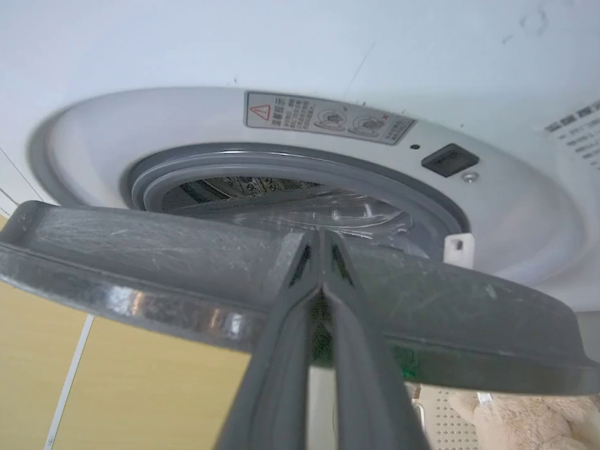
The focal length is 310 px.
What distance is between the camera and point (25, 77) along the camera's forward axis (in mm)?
138

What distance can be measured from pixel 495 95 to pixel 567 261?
215mm

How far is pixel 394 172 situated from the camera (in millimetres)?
197

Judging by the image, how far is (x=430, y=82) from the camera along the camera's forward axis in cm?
9.9

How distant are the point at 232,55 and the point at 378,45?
48 millimetres

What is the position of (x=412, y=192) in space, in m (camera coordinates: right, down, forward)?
(0.075, -0.022, 0.201)

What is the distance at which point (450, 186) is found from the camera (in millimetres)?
188

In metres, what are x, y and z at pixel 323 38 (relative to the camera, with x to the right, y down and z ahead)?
(0.007, -0.056, 0.091)

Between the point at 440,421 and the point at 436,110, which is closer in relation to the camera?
the point at 436,110

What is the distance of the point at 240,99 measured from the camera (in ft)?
0.470

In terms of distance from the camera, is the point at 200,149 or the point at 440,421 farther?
the point at 440,421

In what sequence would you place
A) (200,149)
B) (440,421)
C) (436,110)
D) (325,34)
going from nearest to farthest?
(325,34), (436,110), (200,149), (440,421)

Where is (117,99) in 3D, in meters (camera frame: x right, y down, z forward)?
(-0.093, -0.064, 0.158)

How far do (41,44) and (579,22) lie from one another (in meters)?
0.177

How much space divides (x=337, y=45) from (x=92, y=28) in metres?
0.085

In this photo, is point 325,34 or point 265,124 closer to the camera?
point 325,34

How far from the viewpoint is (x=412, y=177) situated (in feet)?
0.644

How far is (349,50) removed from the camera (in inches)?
3.67

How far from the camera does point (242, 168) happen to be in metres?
0.197

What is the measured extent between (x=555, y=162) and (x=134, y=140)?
0.736 feet

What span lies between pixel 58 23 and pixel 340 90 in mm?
102

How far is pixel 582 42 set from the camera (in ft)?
0.255

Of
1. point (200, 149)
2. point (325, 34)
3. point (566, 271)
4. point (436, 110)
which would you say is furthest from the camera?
point (566, 271)
